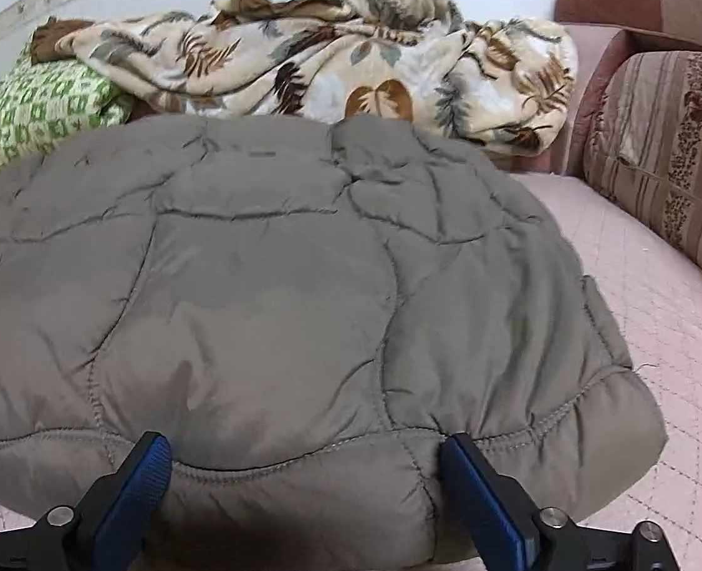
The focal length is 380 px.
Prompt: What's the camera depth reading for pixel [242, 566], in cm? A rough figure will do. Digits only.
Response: 10

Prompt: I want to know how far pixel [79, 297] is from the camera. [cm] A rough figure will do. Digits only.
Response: 11

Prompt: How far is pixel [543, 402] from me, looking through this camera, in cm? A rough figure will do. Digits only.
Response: 10

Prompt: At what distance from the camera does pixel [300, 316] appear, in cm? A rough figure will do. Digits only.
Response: 12

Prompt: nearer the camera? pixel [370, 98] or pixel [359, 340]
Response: pixel [359, 340]

